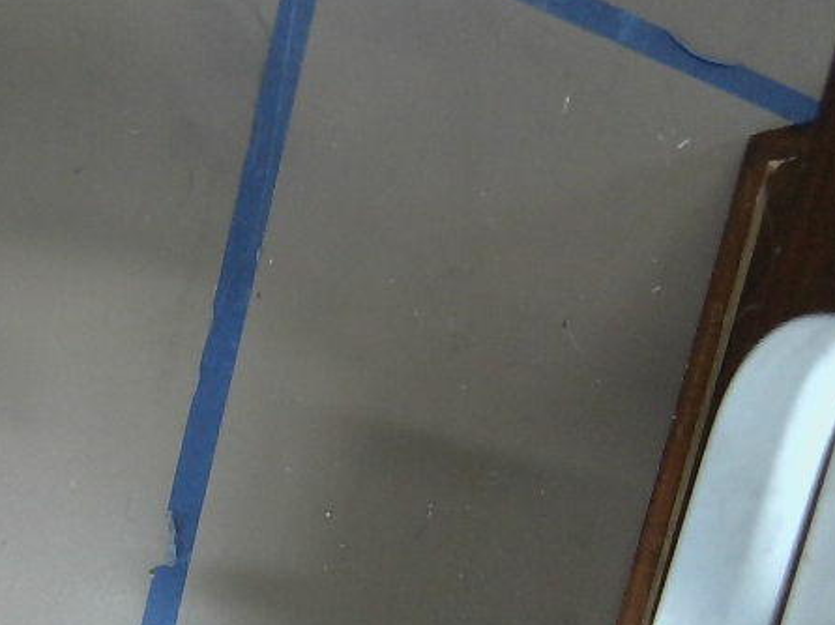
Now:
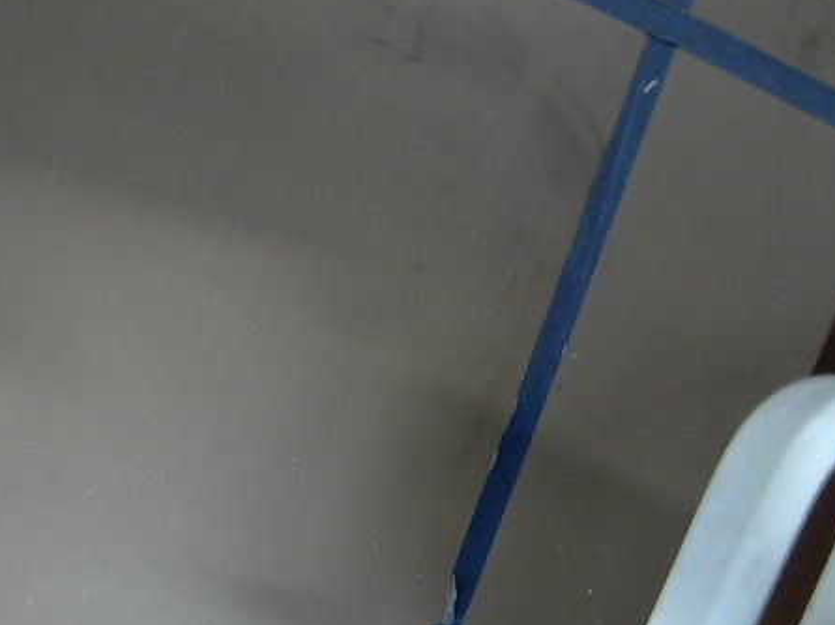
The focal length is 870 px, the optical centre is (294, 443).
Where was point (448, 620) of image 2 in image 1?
[171, 560]
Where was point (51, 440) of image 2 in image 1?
out of view
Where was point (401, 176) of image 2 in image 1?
[40, 71]
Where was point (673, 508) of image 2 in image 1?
[406, 417]
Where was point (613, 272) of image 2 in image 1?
[301, 167]
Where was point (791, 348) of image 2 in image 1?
[508, 240]
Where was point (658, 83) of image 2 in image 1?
out of view
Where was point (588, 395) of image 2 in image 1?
[294, 303]
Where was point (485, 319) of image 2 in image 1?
[164, 225]
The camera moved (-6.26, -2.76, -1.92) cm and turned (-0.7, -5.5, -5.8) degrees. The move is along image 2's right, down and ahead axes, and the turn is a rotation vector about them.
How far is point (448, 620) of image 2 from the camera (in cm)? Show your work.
Match in image 1: (171, 560)
Lens distortion: small
Corrected for the turn = (171, 560) rotated by (0.7, 5.5, 5.8) degrees = (245, 539)
Parallax in x = 245 − 448 = -203 px
Pixels from centre = 245 − 294 = -49 px
Depth = (focal length × move right − pixels from centre × move ahead) ÷ parallax = (870 × (-6.26) − (-49) × (-1.92)) ÷ (-203) = (-5446.2 − 94.08) ÷ (-203) = -5540.28 ÷ (-203) = 27.3 cm
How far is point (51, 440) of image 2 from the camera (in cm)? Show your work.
Match in image 1: out of view, so can't triangulate
Estimated depth ≈ 23.5 cm
